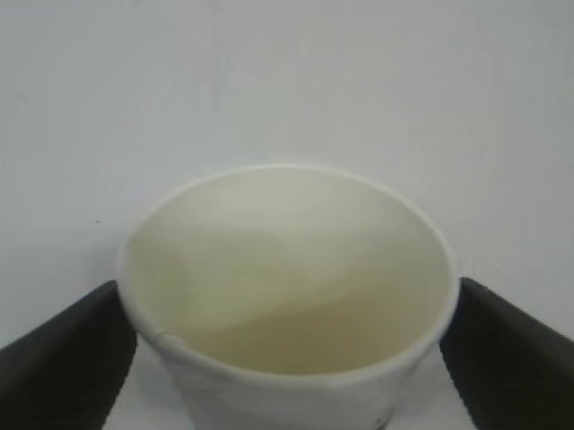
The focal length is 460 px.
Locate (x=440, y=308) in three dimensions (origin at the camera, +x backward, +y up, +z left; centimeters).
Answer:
(-11.6, -2.7, -3.7)

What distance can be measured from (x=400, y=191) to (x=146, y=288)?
0.331ft

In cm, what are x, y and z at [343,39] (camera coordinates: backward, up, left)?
(-15.4, 5.4, -1.7)

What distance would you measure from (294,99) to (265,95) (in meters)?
0.01

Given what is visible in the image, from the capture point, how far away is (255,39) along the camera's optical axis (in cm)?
15.4

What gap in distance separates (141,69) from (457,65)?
0.11 meters

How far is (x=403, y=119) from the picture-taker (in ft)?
0.55

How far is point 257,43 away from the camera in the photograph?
15.5 centimetres

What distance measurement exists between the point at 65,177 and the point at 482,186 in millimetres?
163

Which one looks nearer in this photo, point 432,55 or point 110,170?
point 432,55

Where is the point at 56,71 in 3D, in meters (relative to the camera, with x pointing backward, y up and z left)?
(-0.164, 0.046, 0.083)

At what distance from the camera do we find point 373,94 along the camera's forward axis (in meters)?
0.16

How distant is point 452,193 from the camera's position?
0.582ft

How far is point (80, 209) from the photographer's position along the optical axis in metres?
0.20

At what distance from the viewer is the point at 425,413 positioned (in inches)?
8.96

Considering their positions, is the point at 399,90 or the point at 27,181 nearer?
the point at 399,90

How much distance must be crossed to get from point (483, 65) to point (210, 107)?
9.5 centimetres

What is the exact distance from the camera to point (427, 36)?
0.15 meters

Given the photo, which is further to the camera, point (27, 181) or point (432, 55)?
point (27, 181)

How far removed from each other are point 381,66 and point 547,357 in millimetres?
107

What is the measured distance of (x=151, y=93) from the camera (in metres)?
0.17
